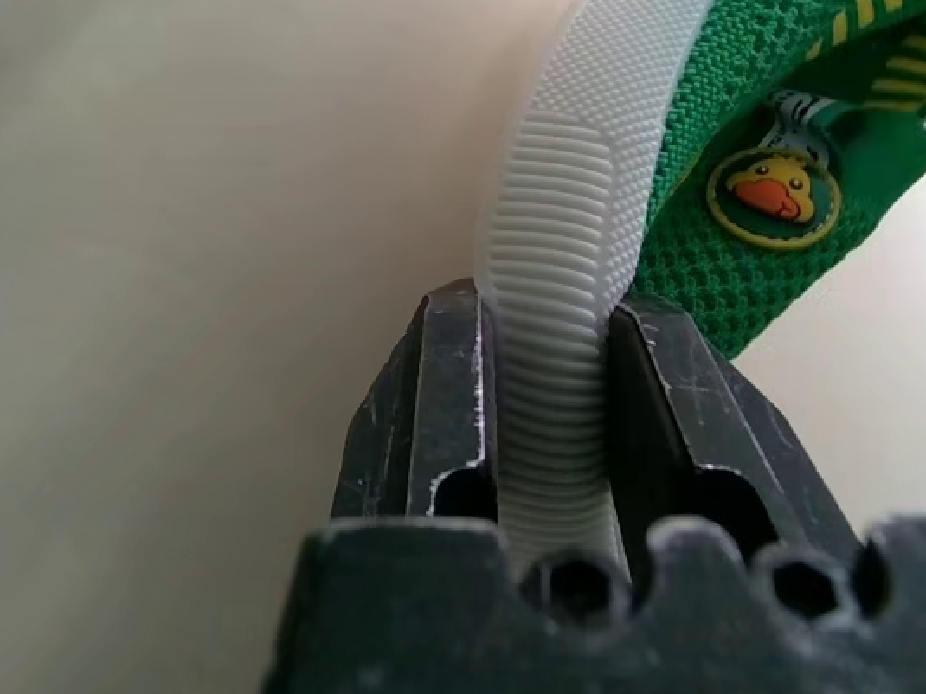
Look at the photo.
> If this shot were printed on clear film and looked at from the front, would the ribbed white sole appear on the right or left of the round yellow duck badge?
left
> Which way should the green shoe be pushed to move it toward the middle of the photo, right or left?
left
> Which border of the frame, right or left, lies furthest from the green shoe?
left
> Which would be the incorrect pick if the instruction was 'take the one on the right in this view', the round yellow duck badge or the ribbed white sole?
the ribbed white sole
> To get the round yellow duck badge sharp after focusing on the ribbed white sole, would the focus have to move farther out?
yes
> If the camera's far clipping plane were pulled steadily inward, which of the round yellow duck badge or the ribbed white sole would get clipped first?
the round yellow duck badge
